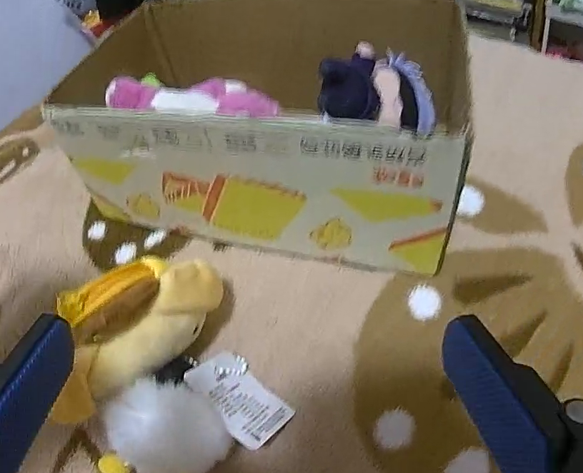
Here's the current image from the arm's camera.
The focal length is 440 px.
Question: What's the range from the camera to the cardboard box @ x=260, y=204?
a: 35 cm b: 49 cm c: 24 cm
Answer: c

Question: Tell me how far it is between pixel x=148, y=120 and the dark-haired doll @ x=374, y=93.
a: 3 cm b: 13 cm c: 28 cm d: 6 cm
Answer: b

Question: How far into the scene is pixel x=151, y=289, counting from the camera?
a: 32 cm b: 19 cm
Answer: b

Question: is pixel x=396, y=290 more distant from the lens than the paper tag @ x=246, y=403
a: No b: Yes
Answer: b

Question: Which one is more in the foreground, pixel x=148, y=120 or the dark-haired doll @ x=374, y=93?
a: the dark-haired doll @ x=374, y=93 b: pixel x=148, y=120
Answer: b

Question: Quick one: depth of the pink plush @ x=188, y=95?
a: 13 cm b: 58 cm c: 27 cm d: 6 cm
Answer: c

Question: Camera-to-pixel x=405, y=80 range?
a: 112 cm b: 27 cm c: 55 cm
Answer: b

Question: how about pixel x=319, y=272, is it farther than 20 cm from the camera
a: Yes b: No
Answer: a

